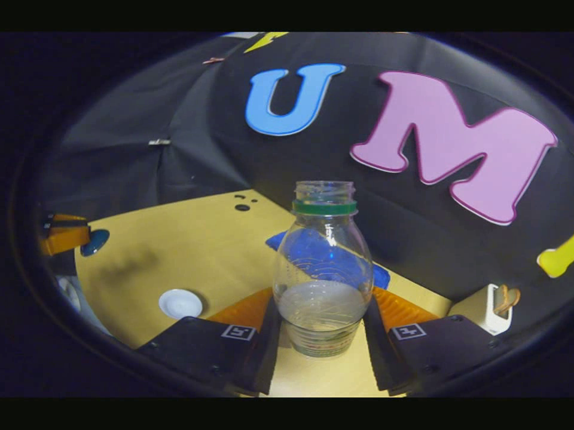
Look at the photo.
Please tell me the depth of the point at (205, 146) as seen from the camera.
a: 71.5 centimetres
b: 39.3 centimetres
a
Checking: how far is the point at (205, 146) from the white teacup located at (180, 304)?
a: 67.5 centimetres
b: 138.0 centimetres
a
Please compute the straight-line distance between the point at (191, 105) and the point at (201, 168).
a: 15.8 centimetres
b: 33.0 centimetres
b
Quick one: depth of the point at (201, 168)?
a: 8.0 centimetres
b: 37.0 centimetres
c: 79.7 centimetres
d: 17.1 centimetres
c
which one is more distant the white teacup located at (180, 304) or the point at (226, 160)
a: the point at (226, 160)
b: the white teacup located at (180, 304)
a
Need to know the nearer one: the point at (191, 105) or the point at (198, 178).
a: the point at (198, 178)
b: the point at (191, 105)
b
